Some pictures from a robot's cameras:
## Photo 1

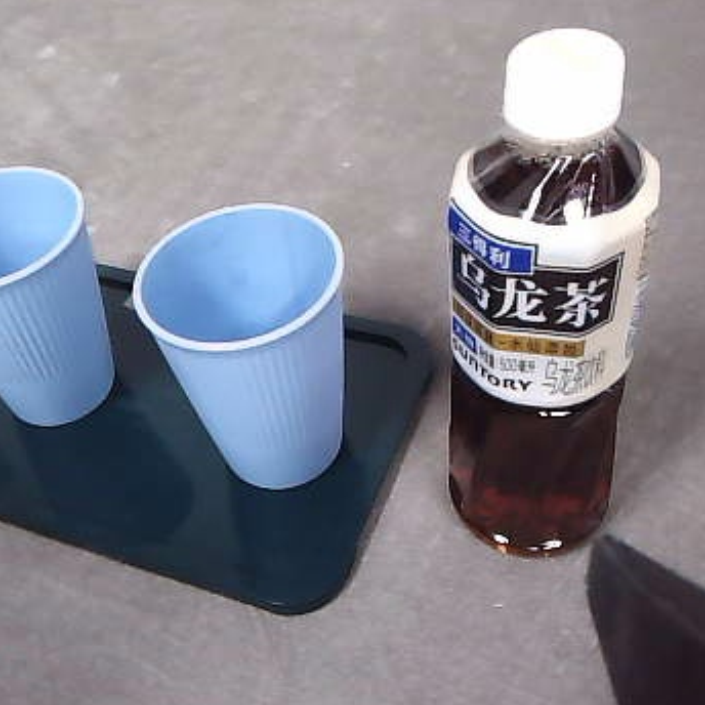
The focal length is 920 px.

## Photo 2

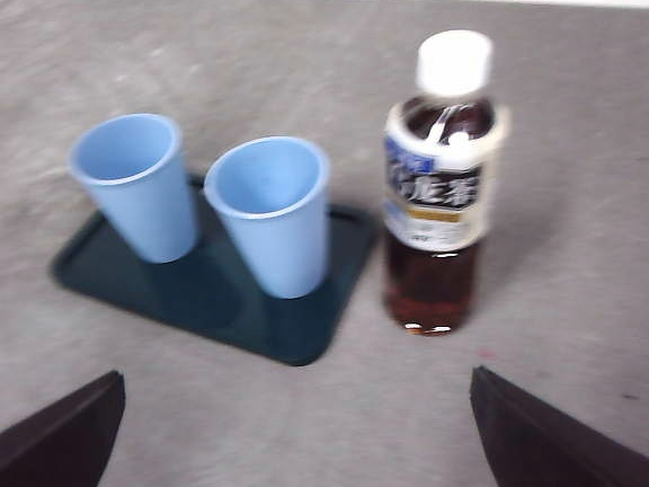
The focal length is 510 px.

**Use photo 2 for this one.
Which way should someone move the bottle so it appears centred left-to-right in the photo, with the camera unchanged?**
left

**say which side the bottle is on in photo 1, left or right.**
right

